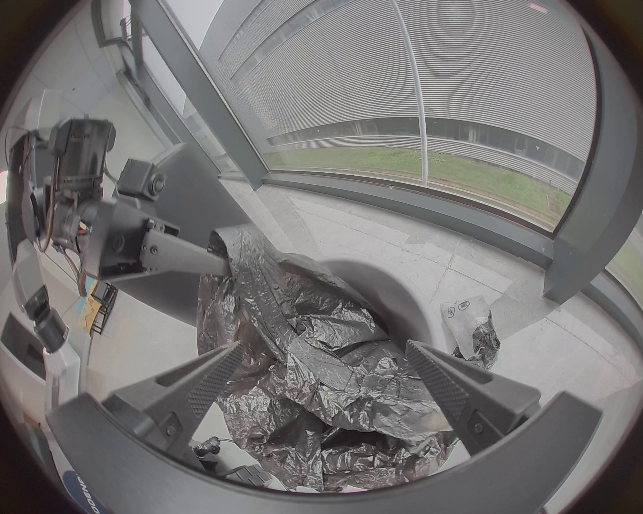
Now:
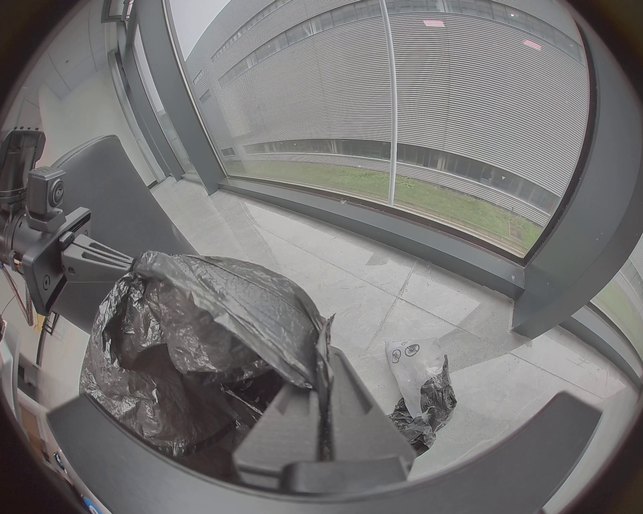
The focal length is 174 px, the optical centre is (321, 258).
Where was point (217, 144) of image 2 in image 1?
[254, 137]
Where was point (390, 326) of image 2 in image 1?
[443, 290]
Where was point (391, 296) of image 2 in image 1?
[442, 266]
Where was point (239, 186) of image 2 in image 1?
[284, 179]
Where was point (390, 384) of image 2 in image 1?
[447, 336]
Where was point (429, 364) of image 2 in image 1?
[477, 315]
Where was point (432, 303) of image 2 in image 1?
[476, 271]
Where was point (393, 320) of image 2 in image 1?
[445, 285]
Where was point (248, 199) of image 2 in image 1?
[296, 191]
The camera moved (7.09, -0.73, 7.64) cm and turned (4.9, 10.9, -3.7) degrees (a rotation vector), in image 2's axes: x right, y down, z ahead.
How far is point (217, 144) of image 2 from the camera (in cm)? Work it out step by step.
Same point in image 1: (254, 137)
Lens distortion: too large to triangulate
Depth by eye ≈ 76.1 cm
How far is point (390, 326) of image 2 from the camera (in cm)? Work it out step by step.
Same point in image 1: (443, 290)
Lens distortion: too large to triangulate
Depth by eye ≈ 30.2 cm
